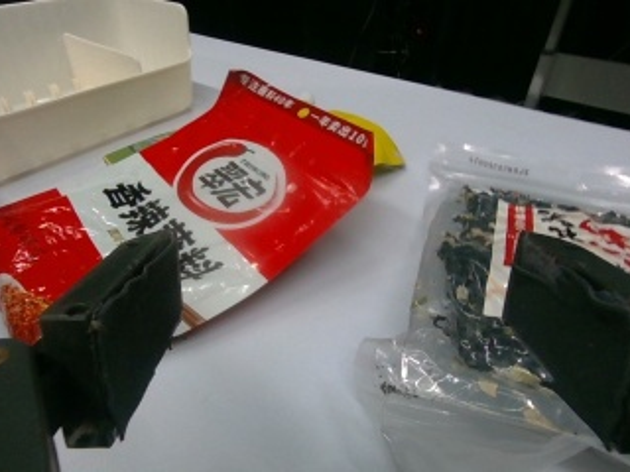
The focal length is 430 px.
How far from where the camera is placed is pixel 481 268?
201 millimetres

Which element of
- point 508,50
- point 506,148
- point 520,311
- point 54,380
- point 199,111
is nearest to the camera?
point 54,380

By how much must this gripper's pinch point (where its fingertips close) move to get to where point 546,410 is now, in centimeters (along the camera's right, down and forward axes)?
(7.2, 5.1, 3.1)

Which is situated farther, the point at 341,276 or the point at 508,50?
the point at 508,50

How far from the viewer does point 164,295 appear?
0.085 meters

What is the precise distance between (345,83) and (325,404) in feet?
1.327

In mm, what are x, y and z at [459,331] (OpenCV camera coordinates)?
(57, 37, 170)

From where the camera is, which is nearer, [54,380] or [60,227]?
[54,380]

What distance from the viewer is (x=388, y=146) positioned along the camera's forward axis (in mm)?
339

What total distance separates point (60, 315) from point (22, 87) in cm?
44.8

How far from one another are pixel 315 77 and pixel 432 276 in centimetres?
37.9

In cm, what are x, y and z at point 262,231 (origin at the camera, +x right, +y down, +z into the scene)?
(-2.8, -0.3, 23.1)

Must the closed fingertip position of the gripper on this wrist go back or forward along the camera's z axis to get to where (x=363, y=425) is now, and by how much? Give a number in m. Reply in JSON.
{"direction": "forward", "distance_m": 0.060}

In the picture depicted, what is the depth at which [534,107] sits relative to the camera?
1.576 meters

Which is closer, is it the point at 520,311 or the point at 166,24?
the point at 520,311

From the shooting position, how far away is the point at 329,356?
198 mm

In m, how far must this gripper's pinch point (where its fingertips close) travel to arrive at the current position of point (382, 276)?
0.135

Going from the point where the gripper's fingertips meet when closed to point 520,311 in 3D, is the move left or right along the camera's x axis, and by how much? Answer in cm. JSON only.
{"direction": "right", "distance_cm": 3.8}

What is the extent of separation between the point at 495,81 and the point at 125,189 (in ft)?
6.943

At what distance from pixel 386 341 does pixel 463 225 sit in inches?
3.98

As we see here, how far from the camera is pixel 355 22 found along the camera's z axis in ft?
4.785

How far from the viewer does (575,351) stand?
0.075 meters

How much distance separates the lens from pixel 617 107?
57.24 inches

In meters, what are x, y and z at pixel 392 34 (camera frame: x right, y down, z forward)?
(0.333, -0.868, 1.845)

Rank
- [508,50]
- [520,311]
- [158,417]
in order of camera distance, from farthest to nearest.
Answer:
[508,50] > [158,417] > [520,311]

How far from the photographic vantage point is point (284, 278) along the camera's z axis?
9.42 inches

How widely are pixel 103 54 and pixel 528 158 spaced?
0.384 m
